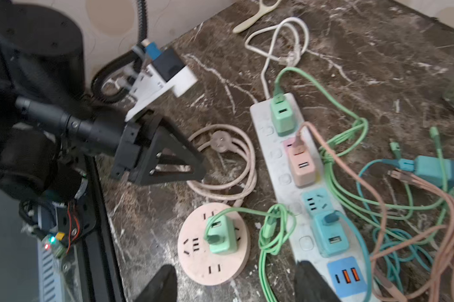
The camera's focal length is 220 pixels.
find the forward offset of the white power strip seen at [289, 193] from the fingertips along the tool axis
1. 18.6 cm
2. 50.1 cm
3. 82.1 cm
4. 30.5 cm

1. 18.6 cm

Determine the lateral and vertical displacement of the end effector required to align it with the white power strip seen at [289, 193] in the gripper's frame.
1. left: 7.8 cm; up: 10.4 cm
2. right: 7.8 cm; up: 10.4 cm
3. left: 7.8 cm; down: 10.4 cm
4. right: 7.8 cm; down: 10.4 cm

4. right: 7.8 cm; down: 10.4 cm

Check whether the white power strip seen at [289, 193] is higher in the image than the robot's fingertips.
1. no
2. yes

2. yes

